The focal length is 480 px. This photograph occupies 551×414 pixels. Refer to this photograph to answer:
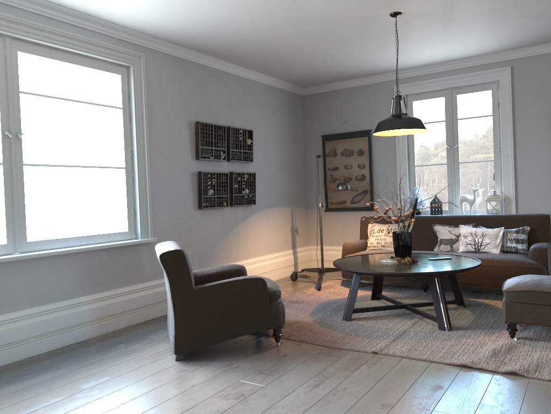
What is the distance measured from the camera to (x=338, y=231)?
23.1ft

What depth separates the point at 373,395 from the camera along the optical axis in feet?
8.74

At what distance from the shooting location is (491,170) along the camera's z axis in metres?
5.92

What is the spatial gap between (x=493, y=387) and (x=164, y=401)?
6.12ft

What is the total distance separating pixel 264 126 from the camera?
6388mm

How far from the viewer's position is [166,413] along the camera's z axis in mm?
2544

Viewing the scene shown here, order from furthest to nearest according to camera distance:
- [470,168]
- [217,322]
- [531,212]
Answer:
[470,168]
[531,212]
[217,322]

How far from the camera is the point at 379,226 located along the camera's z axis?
232 inches

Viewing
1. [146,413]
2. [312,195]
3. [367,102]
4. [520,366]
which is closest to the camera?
[146,413]

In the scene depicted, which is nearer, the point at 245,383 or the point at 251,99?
the point at 245,383

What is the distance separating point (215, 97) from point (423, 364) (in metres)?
3.73

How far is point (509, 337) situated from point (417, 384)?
1.17 metres

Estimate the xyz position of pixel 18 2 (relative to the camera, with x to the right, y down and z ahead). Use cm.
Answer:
(-195, -152, 361)

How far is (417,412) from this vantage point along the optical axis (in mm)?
2435

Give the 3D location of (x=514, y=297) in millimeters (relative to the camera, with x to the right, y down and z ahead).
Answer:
(1712, 667, 3416)

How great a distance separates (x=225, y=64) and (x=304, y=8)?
5.68 ft

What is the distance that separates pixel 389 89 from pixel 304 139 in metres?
1.47

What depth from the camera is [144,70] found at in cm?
462

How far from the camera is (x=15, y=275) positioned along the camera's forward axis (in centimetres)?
357

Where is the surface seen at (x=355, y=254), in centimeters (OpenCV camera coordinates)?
(93, 59, 556)

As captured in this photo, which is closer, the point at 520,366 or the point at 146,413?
the point at 146,413

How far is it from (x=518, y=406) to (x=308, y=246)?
4902 mm

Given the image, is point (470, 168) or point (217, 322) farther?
point (470, 168)
